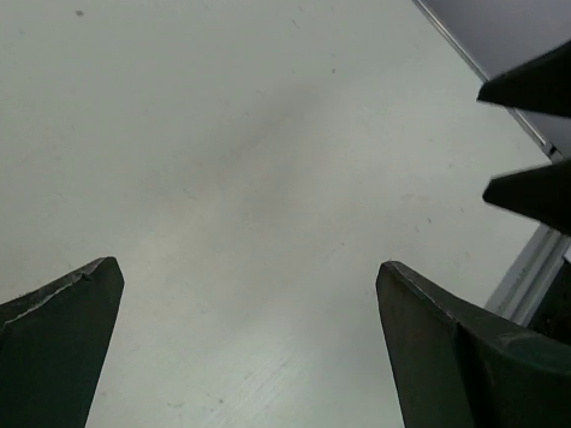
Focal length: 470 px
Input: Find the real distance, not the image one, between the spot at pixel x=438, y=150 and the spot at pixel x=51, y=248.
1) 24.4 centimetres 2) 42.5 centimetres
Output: 2)
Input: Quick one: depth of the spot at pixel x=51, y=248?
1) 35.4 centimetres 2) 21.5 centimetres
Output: 1)
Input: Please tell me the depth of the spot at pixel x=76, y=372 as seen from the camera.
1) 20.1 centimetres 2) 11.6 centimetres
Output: 2)
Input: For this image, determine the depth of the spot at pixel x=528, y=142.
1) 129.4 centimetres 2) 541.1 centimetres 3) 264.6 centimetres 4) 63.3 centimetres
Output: 4)
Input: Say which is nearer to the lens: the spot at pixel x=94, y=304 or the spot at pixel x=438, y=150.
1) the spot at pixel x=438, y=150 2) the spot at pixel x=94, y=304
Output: 2)
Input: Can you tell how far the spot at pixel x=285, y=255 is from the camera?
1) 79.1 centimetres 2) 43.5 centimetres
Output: 2)
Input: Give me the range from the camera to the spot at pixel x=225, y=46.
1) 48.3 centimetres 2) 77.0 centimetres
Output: 1)
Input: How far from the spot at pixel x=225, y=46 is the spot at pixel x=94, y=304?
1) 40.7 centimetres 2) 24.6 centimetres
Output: 1)
